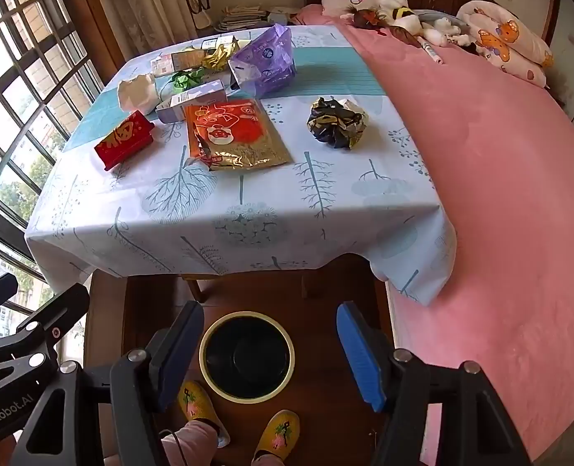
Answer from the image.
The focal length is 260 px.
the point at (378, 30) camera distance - 838 mm
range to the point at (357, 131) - 274 mm
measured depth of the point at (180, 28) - 831 mm
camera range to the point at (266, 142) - 300 mm
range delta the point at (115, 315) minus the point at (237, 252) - 374 mm
